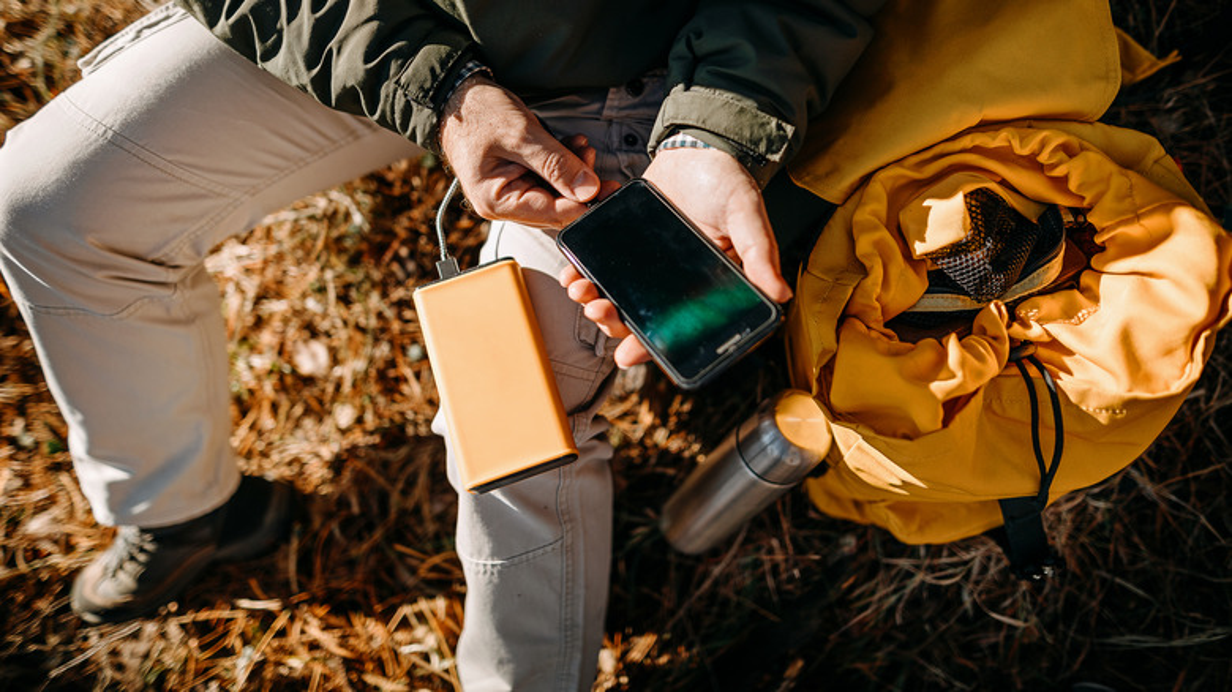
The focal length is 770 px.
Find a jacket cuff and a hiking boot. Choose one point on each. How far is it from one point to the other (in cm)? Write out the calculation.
Jacket cuff: at (727, 128), depth ≈ 45.3 cm
Hiking boot: at (179, 553), depth ≈ 64.6 cm
Gap in the image plane ≈ 53.0 cm
Depth gap = 64.6 − 45.3 = 19.3 cm
Straight-line distance = √(gap in the image plane² + depth gap²) = √(53.0² + 19.3²) = 56.4 cm
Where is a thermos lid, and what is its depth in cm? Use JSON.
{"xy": [785, 438], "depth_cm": 57.1}
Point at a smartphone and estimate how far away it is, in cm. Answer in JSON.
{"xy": [668, 283], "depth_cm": 45.6}
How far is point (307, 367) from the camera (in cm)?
79.0
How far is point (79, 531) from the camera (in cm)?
73.5
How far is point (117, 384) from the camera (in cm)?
55.8
